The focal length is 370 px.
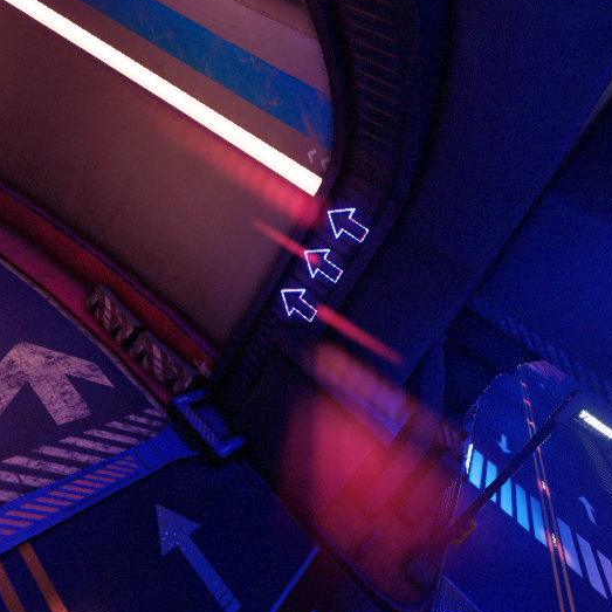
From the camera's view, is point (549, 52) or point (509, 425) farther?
point (509, 425)

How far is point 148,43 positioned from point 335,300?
1103 centimetres

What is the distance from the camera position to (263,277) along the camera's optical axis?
504 inches

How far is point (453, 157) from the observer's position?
26.7 ft

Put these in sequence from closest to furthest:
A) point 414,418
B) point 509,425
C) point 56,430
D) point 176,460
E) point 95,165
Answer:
point 56,430, point 176,460, point 414,418, point 95,165, point 509,425

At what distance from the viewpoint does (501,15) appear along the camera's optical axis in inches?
201

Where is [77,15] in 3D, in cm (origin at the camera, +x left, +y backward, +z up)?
(825, -1315, 1055)

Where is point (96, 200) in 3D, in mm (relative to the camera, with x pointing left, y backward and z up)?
(8416, -15109, 4302)

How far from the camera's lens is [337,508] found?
40.1 feet

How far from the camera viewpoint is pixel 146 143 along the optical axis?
45.9 ft

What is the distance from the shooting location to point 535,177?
23.3ft

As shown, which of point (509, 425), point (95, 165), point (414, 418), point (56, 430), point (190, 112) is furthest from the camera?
point (509, 425)

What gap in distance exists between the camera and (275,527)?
10.7 m

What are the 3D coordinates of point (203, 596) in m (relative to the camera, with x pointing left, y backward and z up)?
(2.16, -8.43, -6.10)

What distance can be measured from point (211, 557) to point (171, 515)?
1.35 meters

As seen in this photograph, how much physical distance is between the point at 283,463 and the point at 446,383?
618 centimetres

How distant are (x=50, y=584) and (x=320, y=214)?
9.98 meters

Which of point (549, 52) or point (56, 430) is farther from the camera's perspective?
point (56, 430)

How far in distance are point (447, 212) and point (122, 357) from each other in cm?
1114

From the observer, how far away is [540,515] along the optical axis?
63.2 feet

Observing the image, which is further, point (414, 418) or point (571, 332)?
point (414, 418)

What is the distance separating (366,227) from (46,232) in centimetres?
1327

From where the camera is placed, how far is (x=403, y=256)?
10047mm
